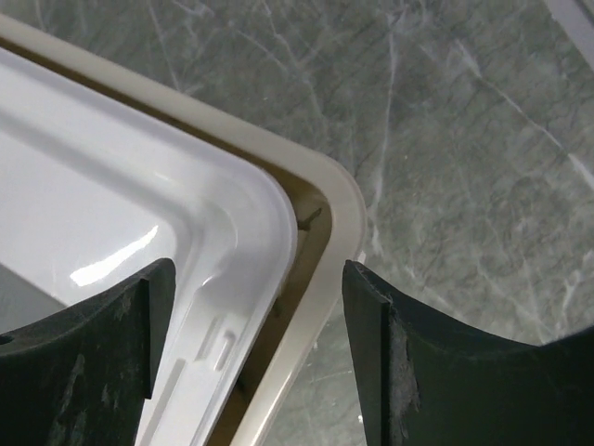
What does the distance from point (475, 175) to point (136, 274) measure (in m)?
0.24

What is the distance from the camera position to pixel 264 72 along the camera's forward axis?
320 millimetres

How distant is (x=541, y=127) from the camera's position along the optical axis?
0.28 m

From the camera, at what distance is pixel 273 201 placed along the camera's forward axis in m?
0.16

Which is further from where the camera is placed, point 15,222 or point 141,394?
point 15,222

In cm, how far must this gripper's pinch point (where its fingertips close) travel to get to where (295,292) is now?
2.8

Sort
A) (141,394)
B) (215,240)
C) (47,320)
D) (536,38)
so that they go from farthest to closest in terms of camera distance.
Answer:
(536,38), (215,240), (141,394), (47,320)

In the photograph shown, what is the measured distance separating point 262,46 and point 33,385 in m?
0.31

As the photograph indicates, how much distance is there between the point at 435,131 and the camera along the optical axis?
0.29 m

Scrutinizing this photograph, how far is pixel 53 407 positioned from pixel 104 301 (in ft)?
0.12

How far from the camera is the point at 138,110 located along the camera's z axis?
178mm

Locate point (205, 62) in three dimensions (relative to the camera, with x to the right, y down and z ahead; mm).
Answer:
(-76, -133, 330)

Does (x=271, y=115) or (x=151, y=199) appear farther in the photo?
(x=271, y=115)

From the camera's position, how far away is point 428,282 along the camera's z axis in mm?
297

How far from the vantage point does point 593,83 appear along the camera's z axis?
0.28 meters

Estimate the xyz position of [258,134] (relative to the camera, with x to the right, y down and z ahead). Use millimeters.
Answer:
(-17, -38, 171)

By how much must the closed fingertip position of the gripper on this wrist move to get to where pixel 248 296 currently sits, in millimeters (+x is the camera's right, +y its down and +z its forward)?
(-5, 12, 12)

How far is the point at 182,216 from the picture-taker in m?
0.17

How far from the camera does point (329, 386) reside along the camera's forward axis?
31.3cm

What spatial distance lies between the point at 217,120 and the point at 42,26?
312 mm

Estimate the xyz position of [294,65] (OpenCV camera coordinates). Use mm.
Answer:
(-2, -123, 315)

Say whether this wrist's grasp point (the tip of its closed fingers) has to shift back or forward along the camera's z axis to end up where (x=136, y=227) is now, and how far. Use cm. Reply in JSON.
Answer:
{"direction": "forward", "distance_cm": 2.2}

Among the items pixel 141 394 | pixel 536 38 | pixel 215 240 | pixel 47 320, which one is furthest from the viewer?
pixel 536 38

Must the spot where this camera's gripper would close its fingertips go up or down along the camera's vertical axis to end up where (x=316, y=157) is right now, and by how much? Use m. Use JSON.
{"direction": "up", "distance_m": 0.045}

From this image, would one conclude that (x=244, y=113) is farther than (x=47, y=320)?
Yes

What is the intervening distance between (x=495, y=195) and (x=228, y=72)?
0.22 meters

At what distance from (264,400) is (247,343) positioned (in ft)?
0.10
